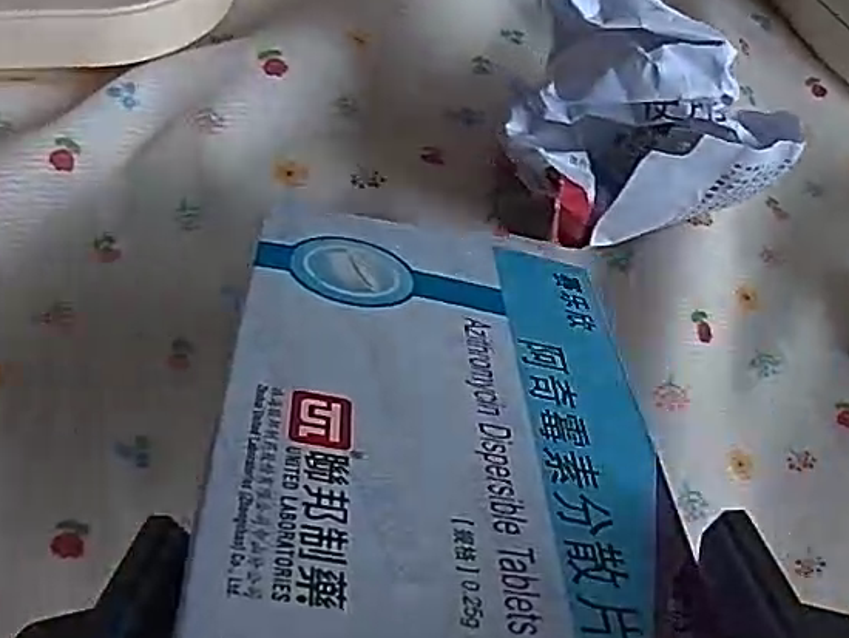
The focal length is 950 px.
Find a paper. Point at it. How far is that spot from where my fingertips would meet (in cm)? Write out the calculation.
Where the fingertips would meet: at (438, 537), depth ~ 13.1 cm
Paper: at (636, 118), depth ~ 19.3 cm
Ahead = object depth - fingertip depth = 19.3 - 13.1 = 6.2 cm
Right of the fingertips ~ 4.1 cm
Down from the fingertips ~ -7.0 cm
Total distance = sqrt(ahead**2 + right**2 + down**2) = sqrt(6.2**2 + 4.1**2 + (-7.0)**2) = 10.2 cm
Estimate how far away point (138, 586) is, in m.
0.095
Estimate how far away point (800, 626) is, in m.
0.086
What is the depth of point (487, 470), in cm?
11.7
